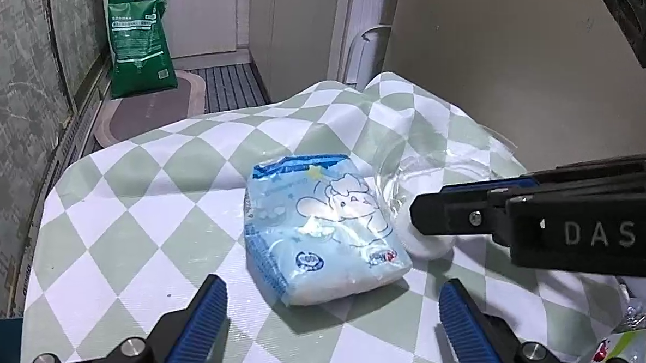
From the camera's view, to catch the light blue tissue packet seen at [320, 236] before it topples sideways into the green sack seen at [141, 56], put the support on its right or left side?
=> left
Were this image turned on its side counterclockwise, would the light blue tissue packet seen at [320, 236] be shown above or below the green sack seen at [141, 56]?
=> above
